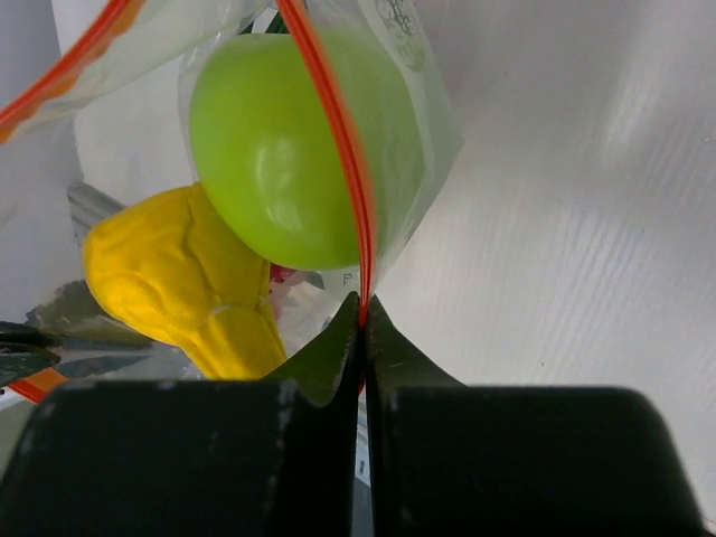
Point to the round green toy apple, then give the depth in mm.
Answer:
(292,157), 127 mm

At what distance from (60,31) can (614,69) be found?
2.006ft

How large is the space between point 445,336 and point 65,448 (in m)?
0.281

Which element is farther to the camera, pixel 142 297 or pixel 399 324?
pixel 399 324

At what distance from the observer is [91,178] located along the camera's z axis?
0.597m

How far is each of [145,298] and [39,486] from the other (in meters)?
0.124

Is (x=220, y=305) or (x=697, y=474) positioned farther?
(x=697, y=474)

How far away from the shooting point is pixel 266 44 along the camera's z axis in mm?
135

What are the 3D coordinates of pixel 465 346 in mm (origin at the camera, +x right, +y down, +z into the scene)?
(69, 50, 295)

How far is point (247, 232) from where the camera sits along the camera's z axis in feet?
0.469

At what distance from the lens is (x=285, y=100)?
12.6 cm

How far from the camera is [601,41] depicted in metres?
0.199

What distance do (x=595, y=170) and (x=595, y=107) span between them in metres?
0.030

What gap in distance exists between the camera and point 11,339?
138 mm

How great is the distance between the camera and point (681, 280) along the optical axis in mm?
207

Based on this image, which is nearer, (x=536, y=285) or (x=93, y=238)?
(x=93, y=238)

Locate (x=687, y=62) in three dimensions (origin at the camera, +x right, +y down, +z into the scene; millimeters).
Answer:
(137, -89, 183)

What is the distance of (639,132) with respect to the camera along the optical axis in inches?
7.88
